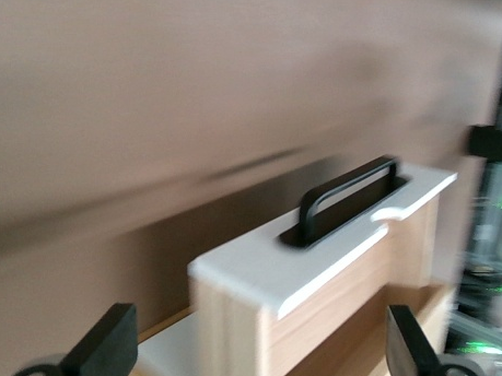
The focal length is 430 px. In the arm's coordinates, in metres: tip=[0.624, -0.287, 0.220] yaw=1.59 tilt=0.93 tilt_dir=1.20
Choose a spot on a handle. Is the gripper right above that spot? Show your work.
Handle: at (353, 177)
Spot straight below the gripper: (22, 167)
Error right in the image ≈ 0.210 m
Error up in the image ≈ -0.049 m
Image right, in the arm's axes = (cos(yaw), sin(yaw)) = (cos(1.59), sin(1.59)) = (-0.019, 1.000)
Image up, in the arm's axes = (-sin(yaw), cos(yaw)) = (-1.000, -0.019)
Move = error right × image right + error up × image up = 0.210 × (-0.019, 1.000) + (-0.049) × (-1.000, -0.019) = (0.045, 0.211) m
Target = tip + move = (0.624, -0.287) + (0.045, 0.211) = (0.669, -0.076) m
Distance to move = √(0.045² + 0.211²) = 0.216 m
Lined up (within 0.02 m)? 0.216 ≥ 0.02, so no
